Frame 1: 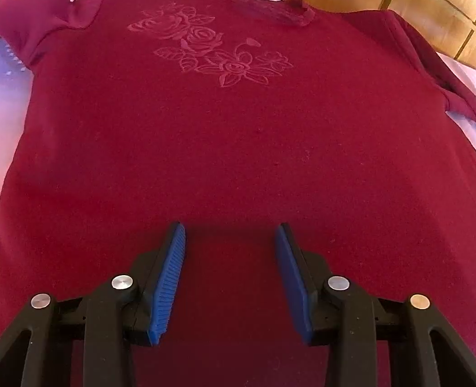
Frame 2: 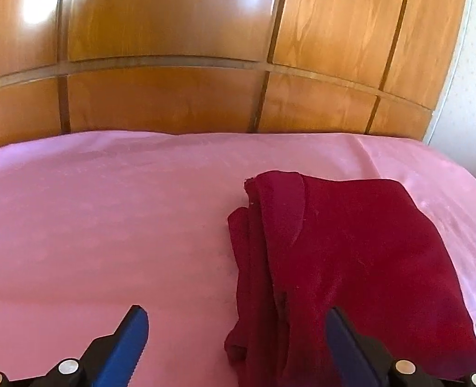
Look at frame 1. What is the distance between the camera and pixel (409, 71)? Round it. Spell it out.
Twenty-six centimetres
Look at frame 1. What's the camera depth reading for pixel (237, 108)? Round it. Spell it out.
Sixteen centimetres
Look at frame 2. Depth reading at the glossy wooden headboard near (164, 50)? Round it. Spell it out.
Forty-five centimetres
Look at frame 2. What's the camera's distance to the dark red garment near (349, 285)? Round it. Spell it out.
Seventeen centimetres
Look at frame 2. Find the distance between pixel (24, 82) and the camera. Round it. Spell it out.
Thirty-six centimetres
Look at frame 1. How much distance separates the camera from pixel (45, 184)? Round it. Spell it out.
Eleven centimetres
